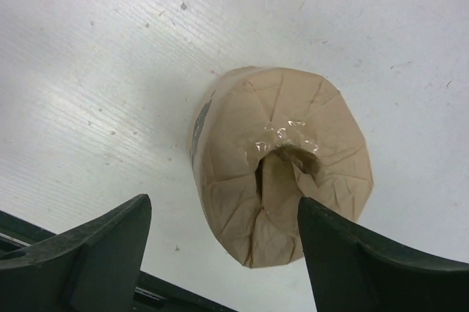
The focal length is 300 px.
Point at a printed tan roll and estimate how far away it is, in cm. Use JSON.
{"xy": [276, 143], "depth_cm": 15.0}
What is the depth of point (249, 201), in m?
0.152
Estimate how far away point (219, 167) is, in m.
0.147
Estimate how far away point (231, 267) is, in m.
0.304
